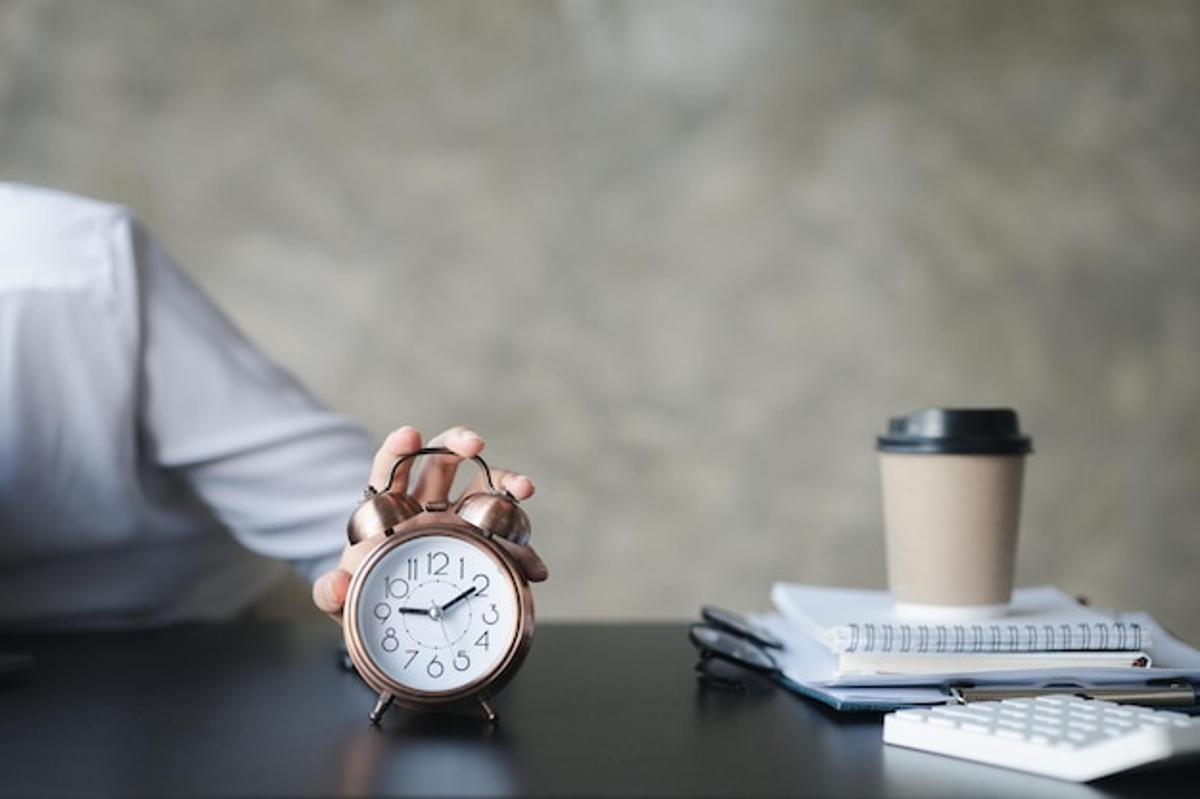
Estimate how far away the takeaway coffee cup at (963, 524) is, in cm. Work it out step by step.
Edges: (954, 407), (954, 612)
Actual size: about 17.4 cm
Apparent size = 612 - 407 = 205 px
Focal length: about 1300 px
Depth = focal length * actual size / apparent size = 1300 * 17.4 / 205 = 110.3 cm
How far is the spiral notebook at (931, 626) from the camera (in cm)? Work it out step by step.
Edges: (782, 614), (1149, 621)
Actual size: about 27.5 cm
Apparent size = sqrt((1149 - 782)^2 + (621 - 614)^2) = 367 px
Depth = focal length * actual size / apparent size = 1300 * 27.5 / 367 = 97.4 cm
